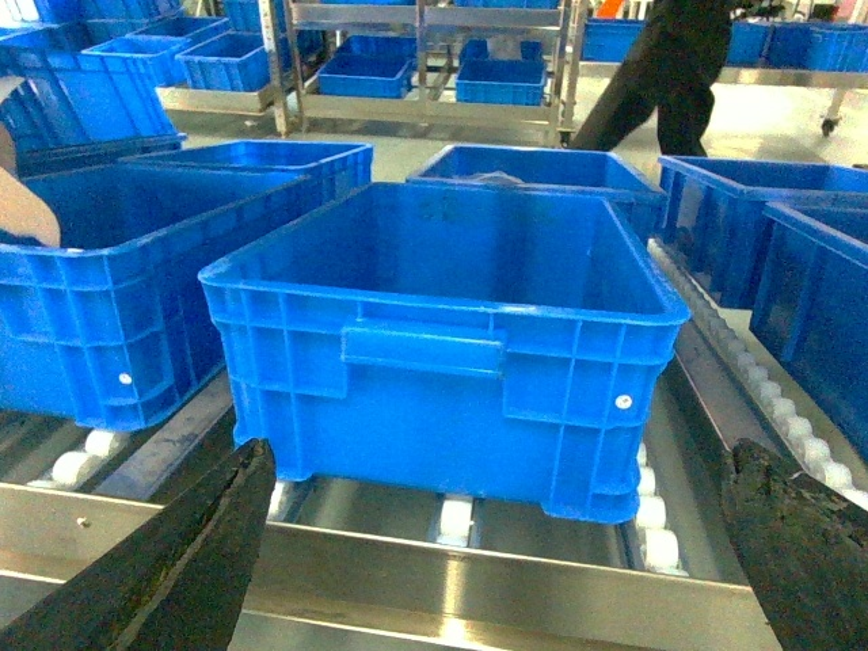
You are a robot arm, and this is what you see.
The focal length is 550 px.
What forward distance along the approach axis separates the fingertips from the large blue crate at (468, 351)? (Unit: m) 0.202
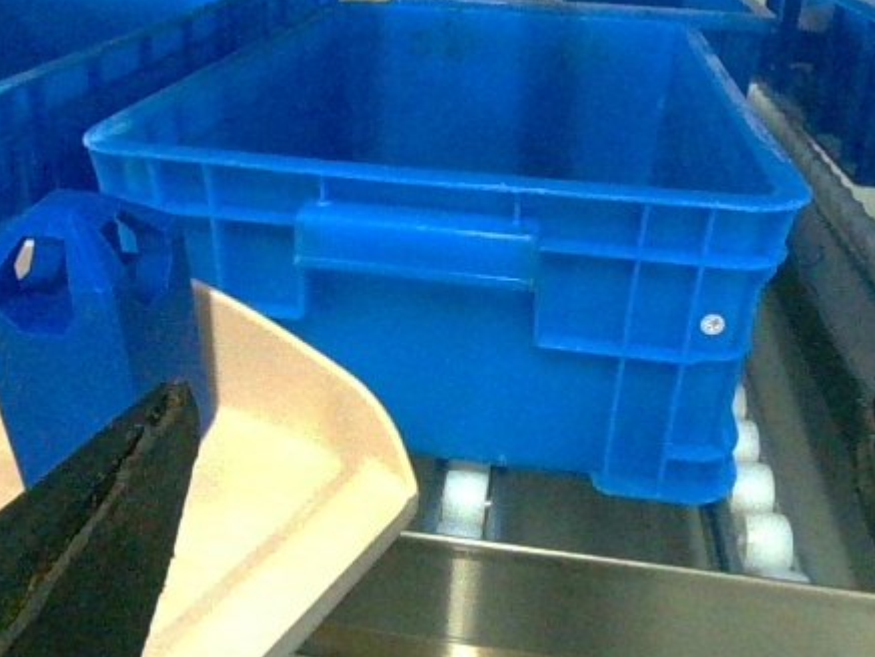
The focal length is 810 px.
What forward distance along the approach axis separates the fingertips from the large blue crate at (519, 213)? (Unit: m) 0.214
